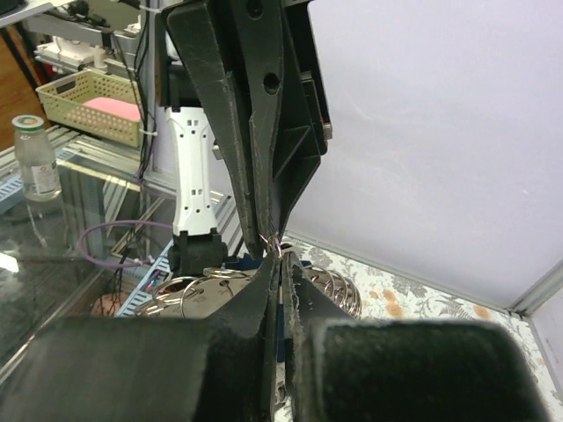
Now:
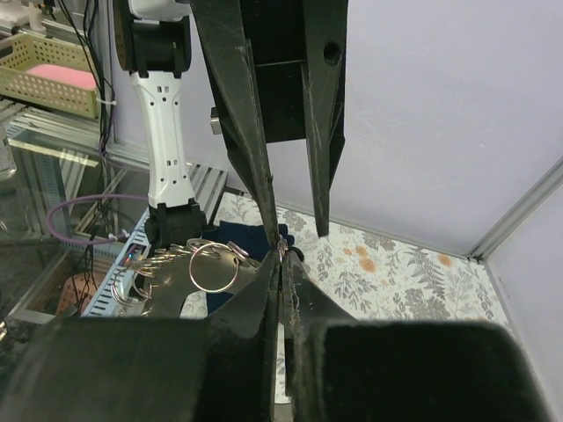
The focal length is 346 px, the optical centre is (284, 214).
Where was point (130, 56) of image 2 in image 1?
[165, 93]
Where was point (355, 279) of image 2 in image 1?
hidden
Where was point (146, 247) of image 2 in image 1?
[169, 274]
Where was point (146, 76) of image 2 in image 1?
[178, 110]
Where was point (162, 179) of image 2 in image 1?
[186, 208]
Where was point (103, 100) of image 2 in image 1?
[145, 131]
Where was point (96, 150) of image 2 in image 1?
[134, 177]
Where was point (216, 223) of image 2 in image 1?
[240, 255]
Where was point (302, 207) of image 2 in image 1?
[329, 245]
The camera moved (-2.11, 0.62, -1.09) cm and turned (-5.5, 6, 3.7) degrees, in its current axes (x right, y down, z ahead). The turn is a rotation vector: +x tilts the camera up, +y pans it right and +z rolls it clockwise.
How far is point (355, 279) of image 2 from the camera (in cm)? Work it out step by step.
In image 1: hidden, so can't triangulate
Depth ~ 74.1 cm
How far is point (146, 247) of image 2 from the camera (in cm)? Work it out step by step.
In image 1: (169, 274)
Lens distortion: small
Corrected for the turn = (169, 274) rotated by (5.5, -6, -3.7) degrees = (132, 251)
Shift in x = 132 - 146 = -14 px
Pixels from centre = 132 - 284 = -152 px
Depth = (focal length * move right - pixels from centre * move ahead) / shift = (346 * (-2.11) - (-152) * (-1.09)) / (-14) = (-730.06 - 165.68) / (-14) = -895.74 / (-14) = 64.0 cm
